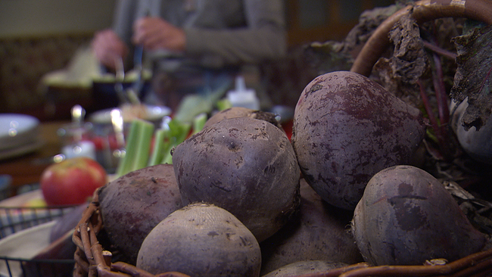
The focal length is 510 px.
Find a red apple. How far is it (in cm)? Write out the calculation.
Location: (72, 181)
Endpoints: (42, 191), (104, 170)
Apparent span = √((104 − 42)² + (191 − 170)²) = 65 px
Physical span ≈ 7.9 cm
Depth = focal length × physical span / apparent span = 510 × 7.9 / 65 = 62.0 cm
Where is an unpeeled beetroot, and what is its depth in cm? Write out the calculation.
Location: (350, 135)
Endpoints: (306, 178), (391, 94)
Apparent span = √((391 − 306)² + (178 − 94)²) = 120 px
Physical span ≈ 9.5 cm
Depth = focal length × physical span / apparent span = 510 × 9.5 / 120 = 40.4 cm
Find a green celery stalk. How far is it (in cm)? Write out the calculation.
Location: (129, 150)
Endpoints: (121, 175), (137, 120)
Apparent span = √((137 − 121)² + (175 − 120)²) = 57 px
Physical span ≈ 6.8 cm
Depth = focal length × physical span / apparent span = 510 × 6.8 / 57 = 60.8 cm
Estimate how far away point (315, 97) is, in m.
0.42
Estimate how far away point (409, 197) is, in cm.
36.9
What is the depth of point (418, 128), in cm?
41.5
